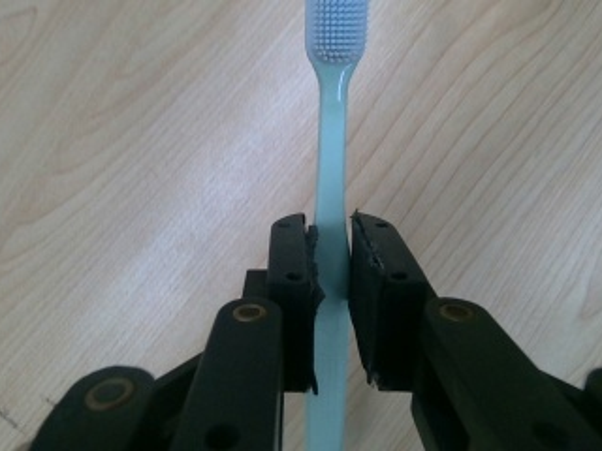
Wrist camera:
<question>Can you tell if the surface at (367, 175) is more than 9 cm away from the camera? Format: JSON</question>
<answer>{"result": true}</answer>
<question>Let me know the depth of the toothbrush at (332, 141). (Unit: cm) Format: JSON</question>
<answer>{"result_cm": 10.3}</answer>
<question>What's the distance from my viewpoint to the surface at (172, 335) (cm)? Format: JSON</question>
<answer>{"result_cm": 18.9}</answer>
